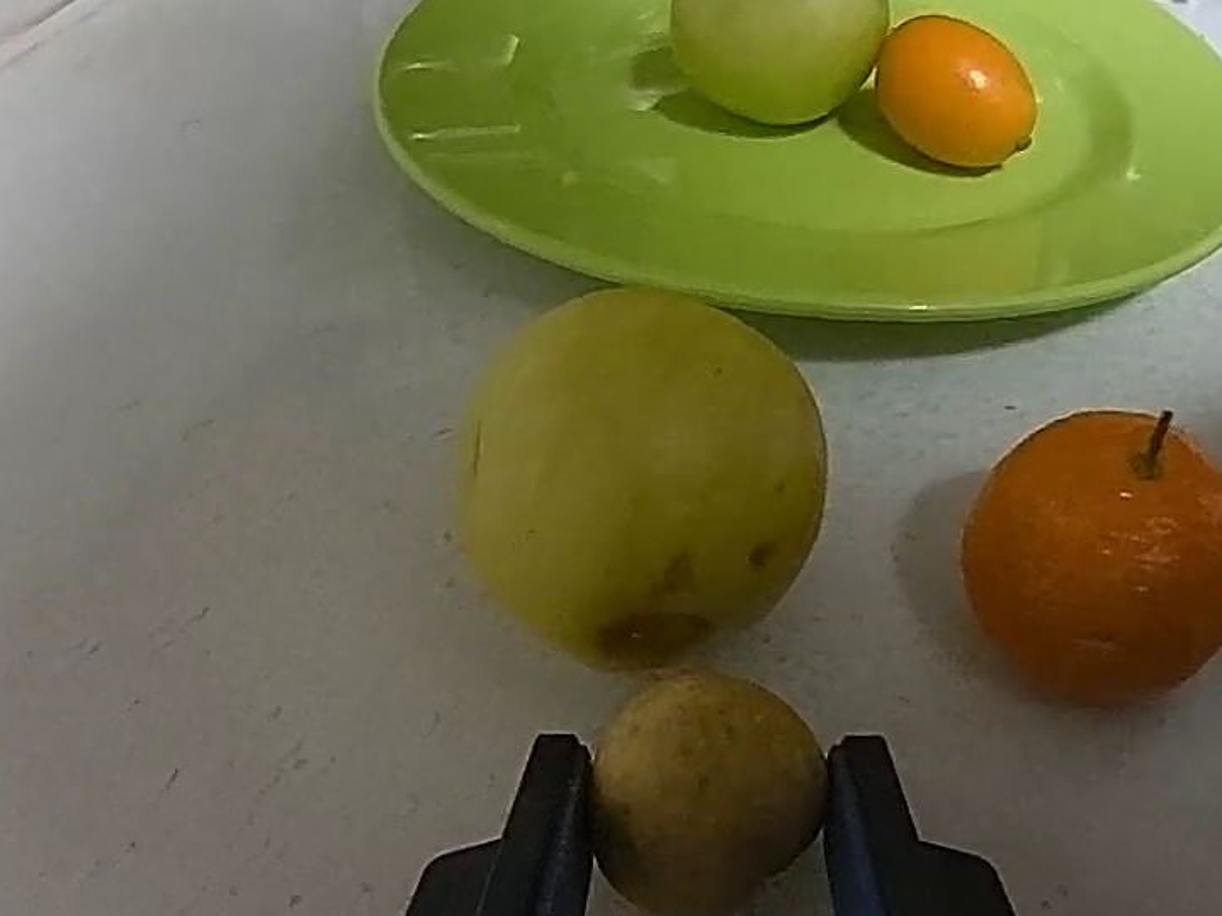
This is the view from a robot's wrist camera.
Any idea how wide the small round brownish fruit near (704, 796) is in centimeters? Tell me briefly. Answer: 2.8 cm wide.
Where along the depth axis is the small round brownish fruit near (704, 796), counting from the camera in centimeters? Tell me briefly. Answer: 10.6 cm, roughly.
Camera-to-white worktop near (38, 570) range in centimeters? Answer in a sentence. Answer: The depth is 15.9 cm.
